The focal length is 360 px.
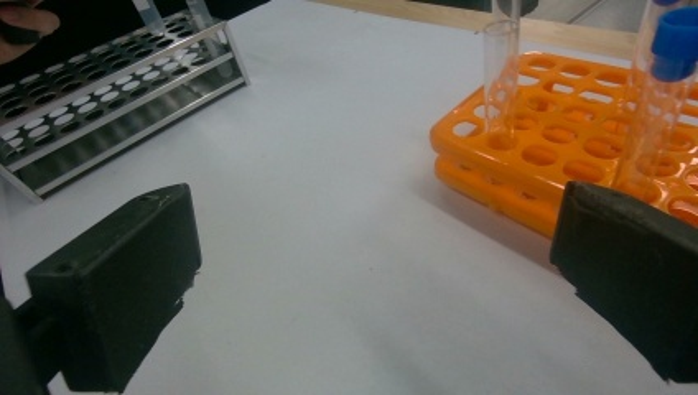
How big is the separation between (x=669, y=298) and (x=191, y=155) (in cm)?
34.9

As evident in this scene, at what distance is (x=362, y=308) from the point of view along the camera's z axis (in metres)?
0.20

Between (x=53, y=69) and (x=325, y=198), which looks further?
(x=53, y=69)

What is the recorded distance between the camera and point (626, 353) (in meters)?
0.16

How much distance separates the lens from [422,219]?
0.782 ft

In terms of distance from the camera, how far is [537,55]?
0.26 meters

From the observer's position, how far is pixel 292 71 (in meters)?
0.42

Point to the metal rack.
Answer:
(107, 91)

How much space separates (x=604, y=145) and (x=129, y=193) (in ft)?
1.17

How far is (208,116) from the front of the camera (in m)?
0.39

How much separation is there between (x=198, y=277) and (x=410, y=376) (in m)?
0.15

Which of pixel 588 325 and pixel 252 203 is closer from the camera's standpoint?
pixel 588 325

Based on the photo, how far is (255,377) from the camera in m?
0.18

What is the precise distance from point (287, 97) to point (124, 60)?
0.524 ft

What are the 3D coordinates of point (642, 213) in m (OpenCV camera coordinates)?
(0.055, 0.003, 0.067)

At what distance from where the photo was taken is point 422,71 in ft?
1.22

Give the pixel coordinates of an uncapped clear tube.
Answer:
[501,74]

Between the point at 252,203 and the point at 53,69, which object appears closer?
the point at 252,203

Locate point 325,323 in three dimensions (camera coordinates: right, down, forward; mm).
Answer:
(-13, 70, 199)
